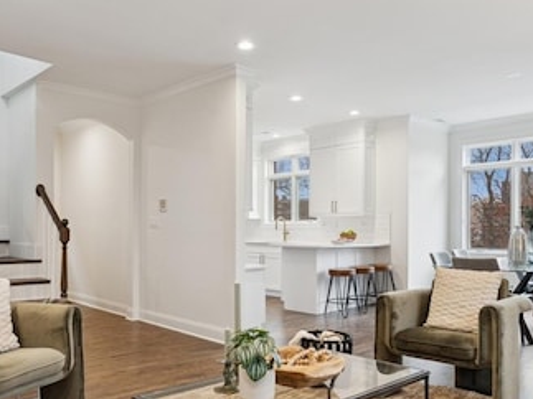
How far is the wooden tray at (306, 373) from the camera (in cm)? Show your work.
Endpoints: (275, 378), (344, 367)
Physical size ≈ 29.8 cm
Apparent size = √((344 − 275)² + (378 − 367)²) = 70 px
Focal length ≈ 520 px
Distance = focal length × physical size / apparent size = 520 × 29.8 / 70 = 221.4 cm
